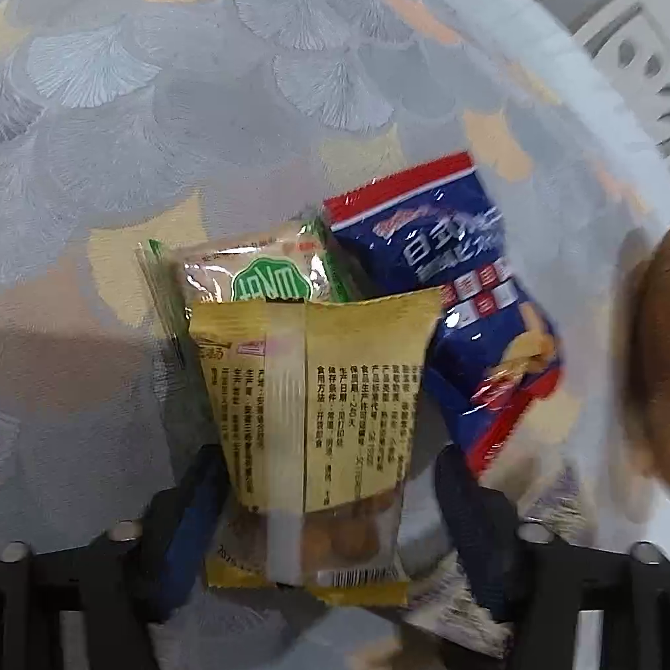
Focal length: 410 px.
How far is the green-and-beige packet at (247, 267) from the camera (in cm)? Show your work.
Real size ~ 4.7 cm
Opposite edges: (173, 274), (333, 260)
Apparent size = sqrt((333 - 173)**2 + (274 - 260)**2) = 161 px
Distance from the camera = focal length * real size / apparent size = 410 * 4.7 / 161 = 12.0 cm
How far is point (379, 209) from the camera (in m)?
0.123
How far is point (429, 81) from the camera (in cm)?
16.9
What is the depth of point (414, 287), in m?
0.124
